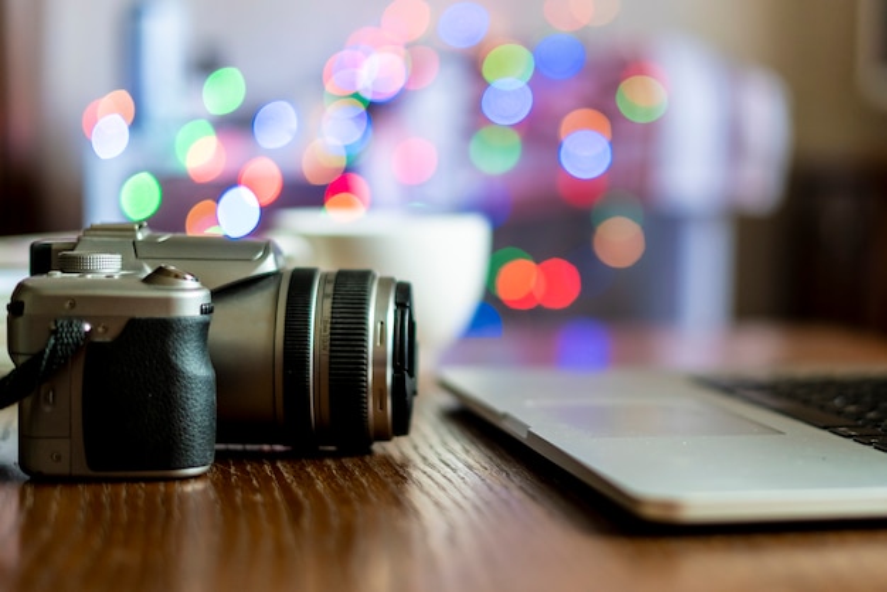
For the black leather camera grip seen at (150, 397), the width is 0.046 metres.
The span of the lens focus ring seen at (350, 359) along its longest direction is 0.064 metres.
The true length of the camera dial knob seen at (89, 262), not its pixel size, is 0.022 metres.
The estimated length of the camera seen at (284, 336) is 0.149 metres.
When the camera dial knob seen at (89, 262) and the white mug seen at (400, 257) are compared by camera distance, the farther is the white mug.
